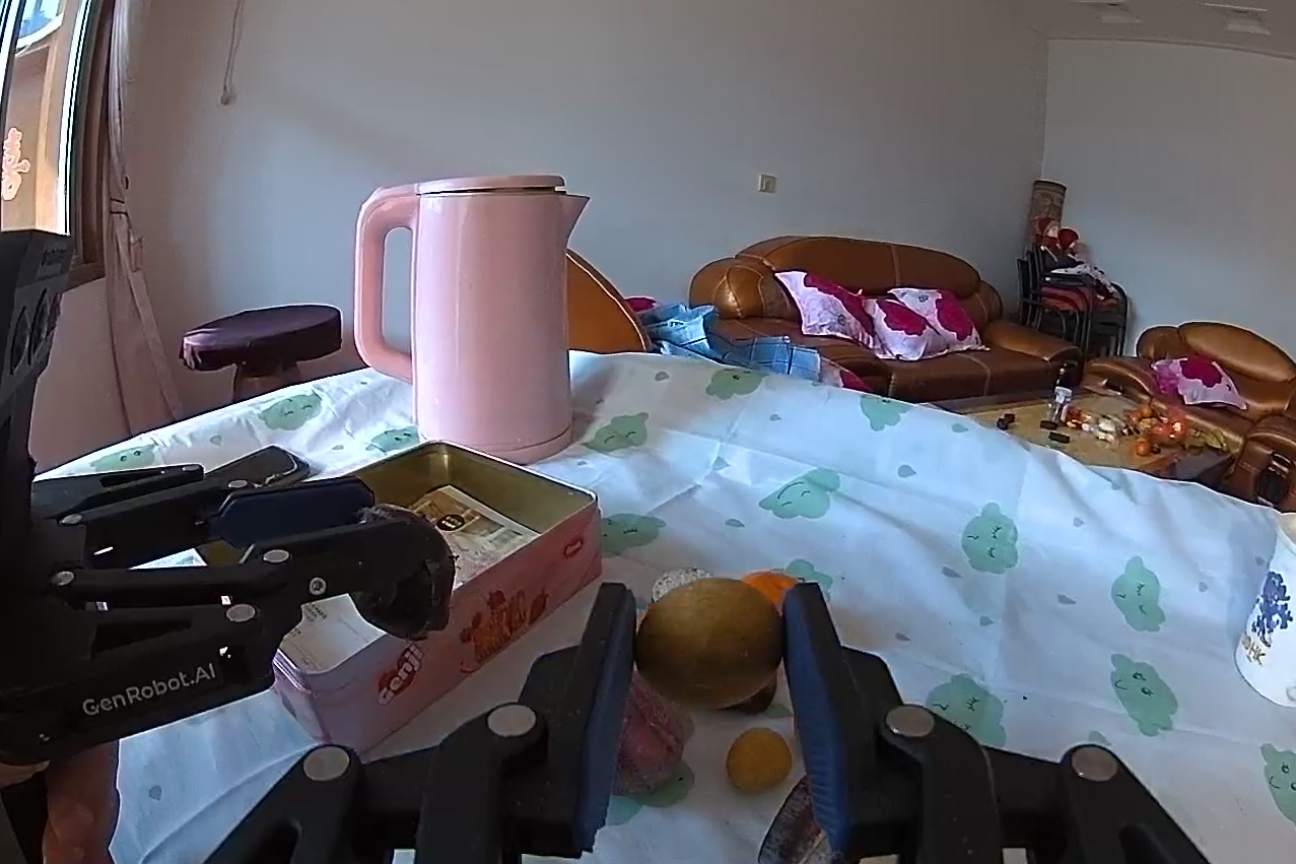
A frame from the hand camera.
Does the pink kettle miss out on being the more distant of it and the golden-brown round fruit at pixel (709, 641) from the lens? no
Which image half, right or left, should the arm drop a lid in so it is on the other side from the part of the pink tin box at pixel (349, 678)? right
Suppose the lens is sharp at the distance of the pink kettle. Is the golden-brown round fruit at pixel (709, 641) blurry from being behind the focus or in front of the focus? in front of the focus
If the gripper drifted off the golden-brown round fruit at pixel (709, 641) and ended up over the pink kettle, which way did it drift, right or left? left
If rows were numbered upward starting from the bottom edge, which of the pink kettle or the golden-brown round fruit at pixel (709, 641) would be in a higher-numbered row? the pink kettle
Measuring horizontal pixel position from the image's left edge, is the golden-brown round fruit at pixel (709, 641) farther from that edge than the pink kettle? yes
